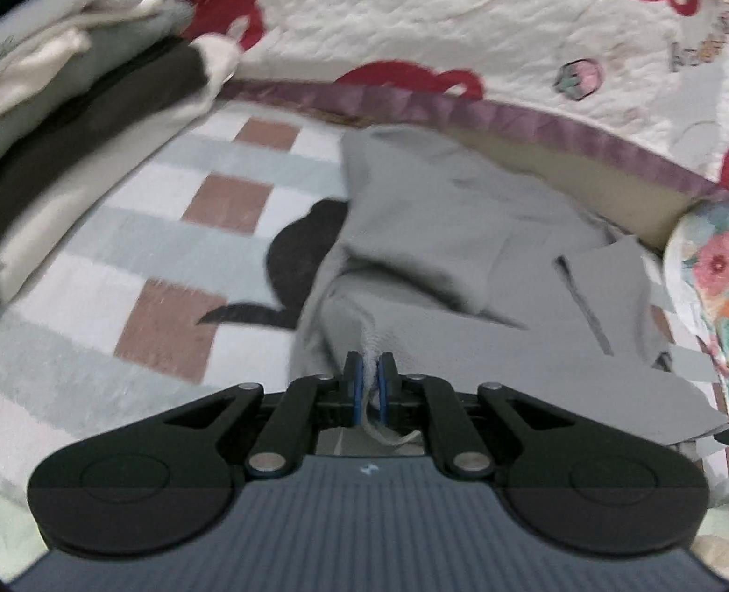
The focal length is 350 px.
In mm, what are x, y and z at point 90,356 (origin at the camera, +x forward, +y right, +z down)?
(182, -187, 44)

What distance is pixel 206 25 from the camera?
32.3 centimetres

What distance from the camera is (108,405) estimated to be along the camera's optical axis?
0.171 m

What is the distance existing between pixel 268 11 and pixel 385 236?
33.4 cm

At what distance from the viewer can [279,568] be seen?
0.037m

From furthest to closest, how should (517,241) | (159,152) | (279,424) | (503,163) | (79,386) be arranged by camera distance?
(503,163)
(517,241)
(159,152)
(79,386)
(279,424)

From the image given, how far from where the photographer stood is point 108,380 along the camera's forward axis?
0.588ft

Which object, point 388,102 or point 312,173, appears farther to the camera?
point 388,102

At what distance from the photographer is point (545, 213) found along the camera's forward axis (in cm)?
44.6

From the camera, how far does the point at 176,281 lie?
234mm

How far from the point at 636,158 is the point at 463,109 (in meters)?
0.295

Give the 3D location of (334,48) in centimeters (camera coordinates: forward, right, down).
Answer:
(35.0, -3.7, -30.2)

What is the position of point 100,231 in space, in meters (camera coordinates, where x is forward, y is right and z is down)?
(0.233, -0.226, -0.052)

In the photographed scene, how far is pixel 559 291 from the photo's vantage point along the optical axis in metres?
0.353

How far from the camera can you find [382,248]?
0.273 m

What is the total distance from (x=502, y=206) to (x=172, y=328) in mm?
389

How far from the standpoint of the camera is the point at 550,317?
0.322 m

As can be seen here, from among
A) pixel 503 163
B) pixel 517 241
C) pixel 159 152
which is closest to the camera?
pixel 159 152

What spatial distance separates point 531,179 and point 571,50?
0.216 meters

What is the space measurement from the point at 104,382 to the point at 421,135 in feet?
1.388

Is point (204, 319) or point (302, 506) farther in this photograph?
point (204, 319)

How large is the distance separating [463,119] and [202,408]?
0.463m
